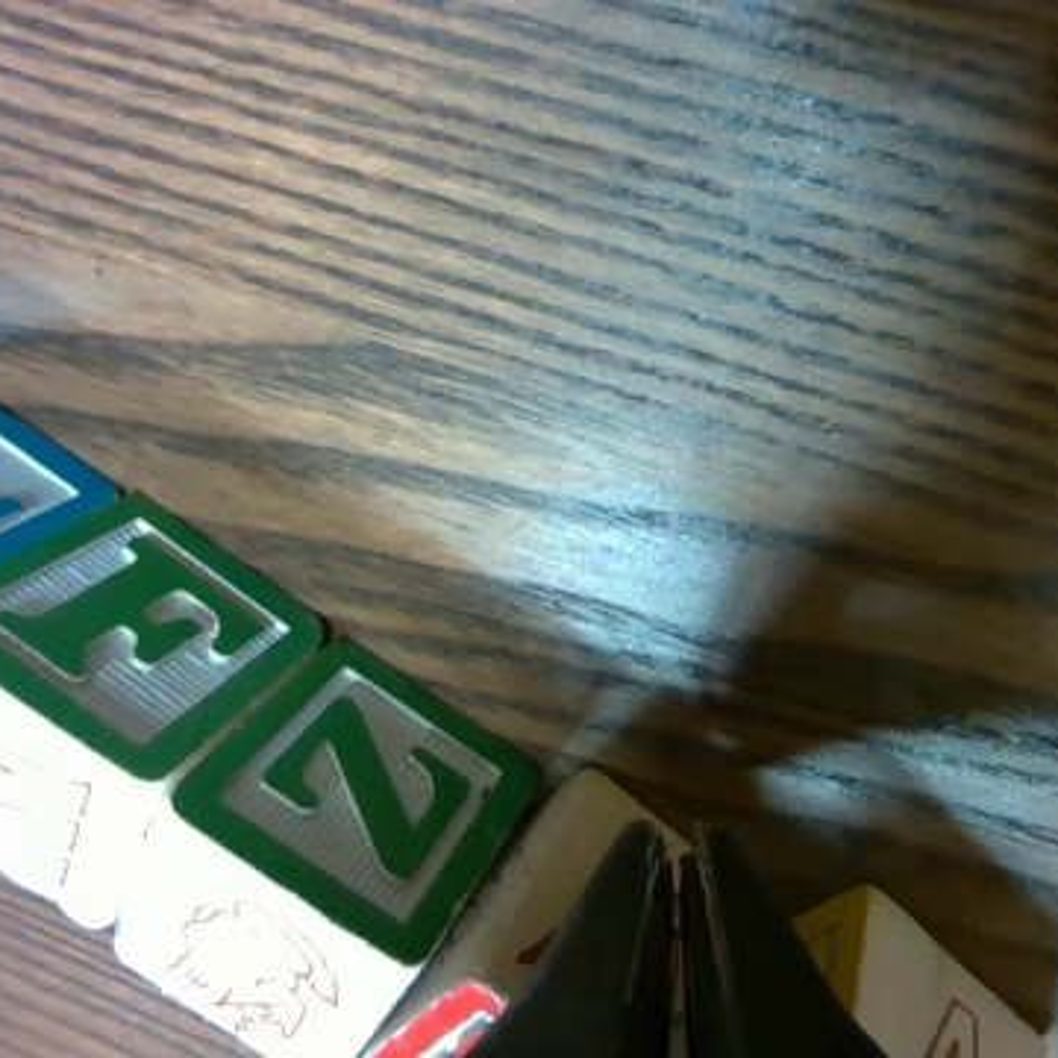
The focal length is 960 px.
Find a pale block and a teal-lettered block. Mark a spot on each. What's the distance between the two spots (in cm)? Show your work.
Pale block: at (930, 1015), depth ≈ 10.1 cm
Teal-lettered block: at (348, 809), depth ≈ 9.9 cm
Difference across the image ≈ 6.5 cm
Depth difference = 10.1 − 9.9 = 0.2 cm
Total distance = √(difference across the image² + depth difference²) = √(6.5² + 0.2²) = 6.5 cm
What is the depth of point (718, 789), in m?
0.109
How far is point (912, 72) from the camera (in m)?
0.071
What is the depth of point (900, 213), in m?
0.076
